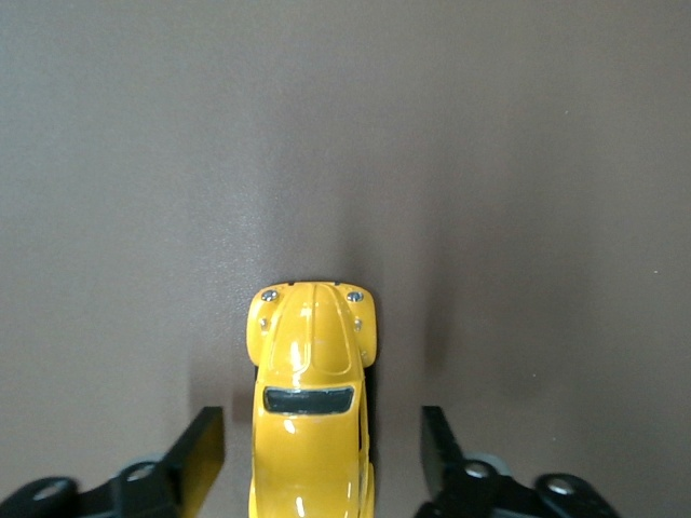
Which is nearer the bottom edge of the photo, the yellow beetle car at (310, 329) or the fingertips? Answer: the fingertips
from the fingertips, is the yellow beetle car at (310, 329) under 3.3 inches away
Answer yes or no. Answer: yes
